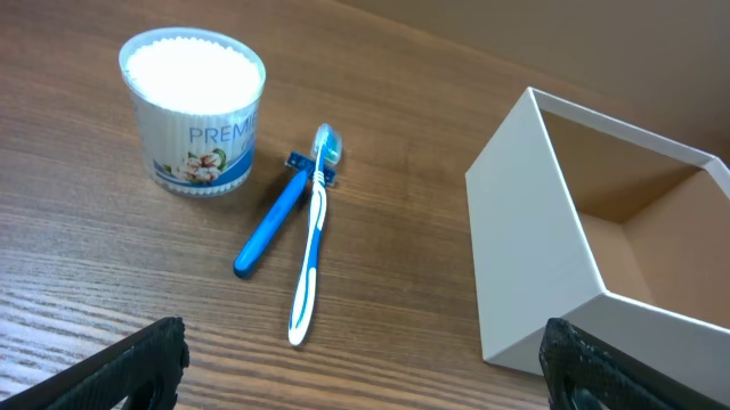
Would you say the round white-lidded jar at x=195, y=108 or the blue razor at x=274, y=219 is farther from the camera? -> The blue razor is the farther one.
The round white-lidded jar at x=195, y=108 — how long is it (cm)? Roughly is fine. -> It comes to about 11 cm.
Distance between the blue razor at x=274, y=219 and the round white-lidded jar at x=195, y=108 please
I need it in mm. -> About 84 mm apart.
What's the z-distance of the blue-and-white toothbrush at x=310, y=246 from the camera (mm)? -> I'd say 247 mm.
